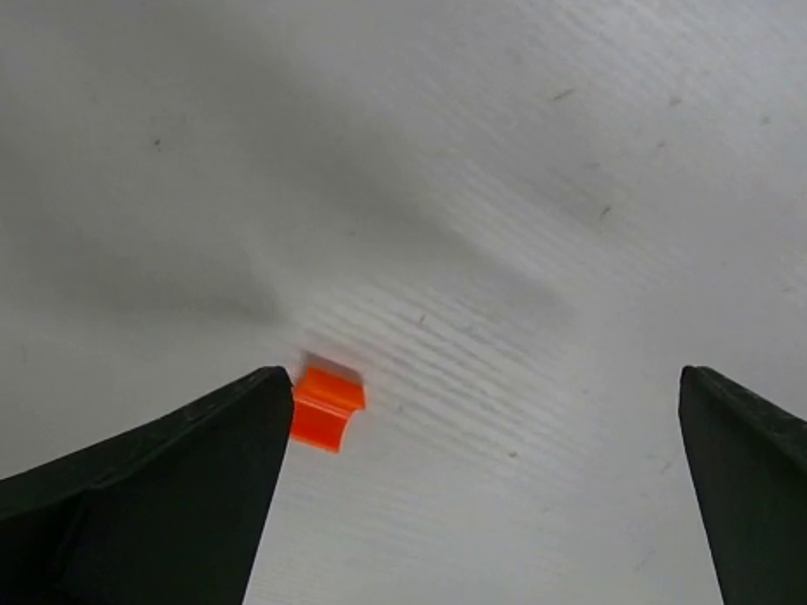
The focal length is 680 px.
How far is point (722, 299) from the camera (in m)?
0.194
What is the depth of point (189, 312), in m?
0.158
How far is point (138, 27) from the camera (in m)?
0.131
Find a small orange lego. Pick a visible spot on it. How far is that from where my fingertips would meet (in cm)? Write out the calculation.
Where the fingertips would meet: at (480, 382), depth: about 14.9 cm
Small orange lego: at (325, 398), depth: about 17.2 cm
Forward = object depth - fingertip depth = 17.2 - 14.9 = 2.3 cm
Right of the fingertips: about -4.0 cm
Down from the fingertips: about 0.7 cm
Total distance = sqrt(forward^2 + right^2 + down^2) = sqrt(2.3^2 + (-4.0)^2 + 0.7^2) = 4.7 cm
